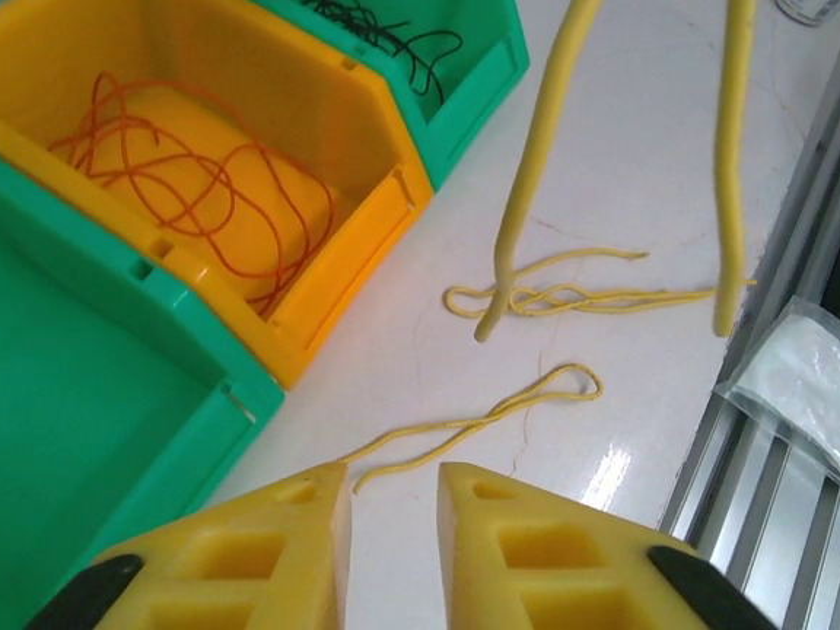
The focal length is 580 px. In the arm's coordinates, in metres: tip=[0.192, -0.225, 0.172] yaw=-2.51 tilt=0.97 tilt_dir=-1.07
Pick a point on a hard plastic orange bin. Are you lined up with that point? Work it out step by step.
Hard plastic orange bin: at (129, 13)
Going straight down, the gripper lands at: (321, 556)
Gap right in the picture ≈ -0.108 m
Gap up in the picture ≈ 0.227 m
Picture right, in the arm's axes = (cos(yaw), sin(yaw)) = (cos(-2.51), sin(-2.51)) = (-0.807, -0.590)
Picture up, in the arm's axes = (-sin(yaw), cos(yaw)) = (0.590, -0.807)
Move = gap right * picture right + gap up * picture up = -0.108 * (-0.807, -0.590) + 0.227 * (0.590, -0.807) = (0.221, -0.119) m
Goal = tip + move = (0.192, -0.225) + (0.221, -0.119) = (0.413, -0.344) m
Distance to move = sqrt(0.221^2 + (-0.119)^2) = 0.251 m
Lined up (within 0.02 m)? 0.251 >= 0.02, so no
